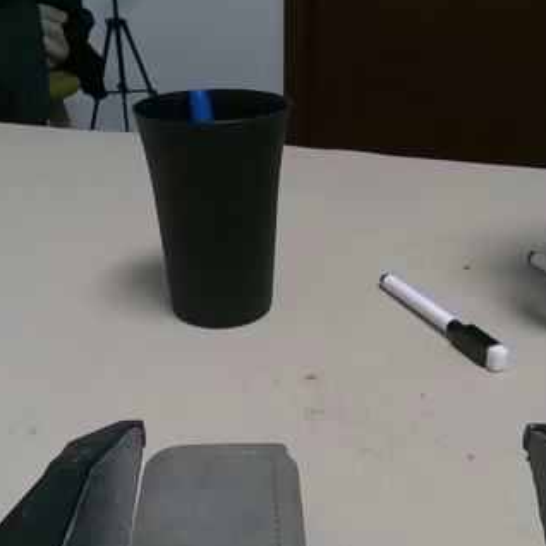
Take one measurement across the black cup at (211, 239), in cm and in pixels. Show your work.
Physical span ≈ 13.4 cm
Endpoints: (211, 90), (211, 328)
Apparent span = 328 - 90 = 238 px
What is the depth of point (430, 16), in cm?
196.7
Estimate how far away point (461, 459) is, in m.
0.28
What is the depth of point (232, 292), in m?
0.37
